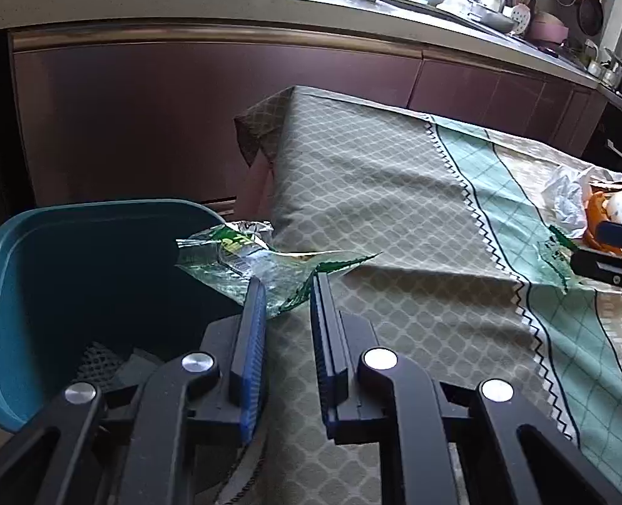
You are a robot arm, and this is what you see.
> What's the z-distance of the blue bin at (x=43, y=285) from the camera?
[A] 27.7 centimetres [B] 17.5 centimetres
[A]
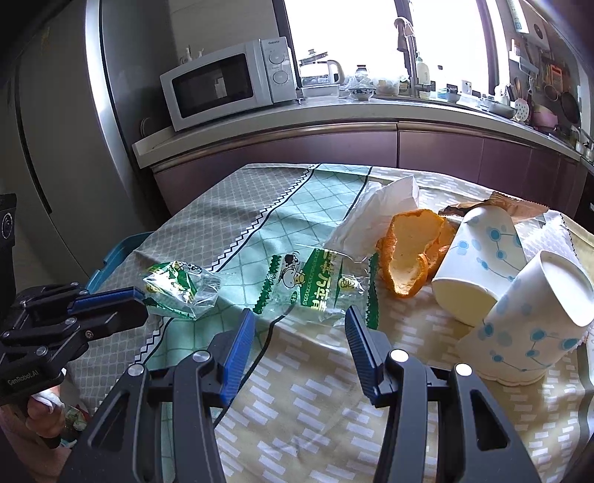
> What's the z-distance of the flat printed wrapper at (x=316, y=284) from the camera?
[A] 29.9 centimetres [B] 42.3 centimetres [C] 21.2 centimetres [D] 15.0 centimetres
[D]
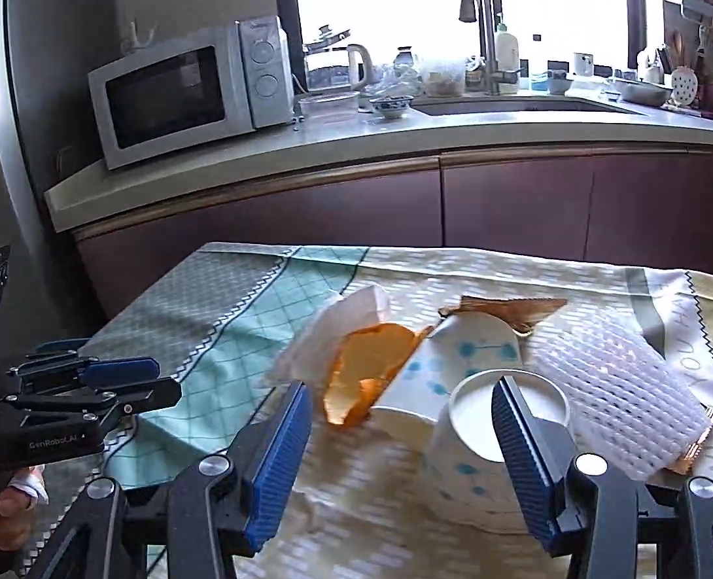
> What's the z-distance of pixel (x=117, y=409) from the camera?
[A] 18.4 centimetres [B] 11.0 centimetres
[A]
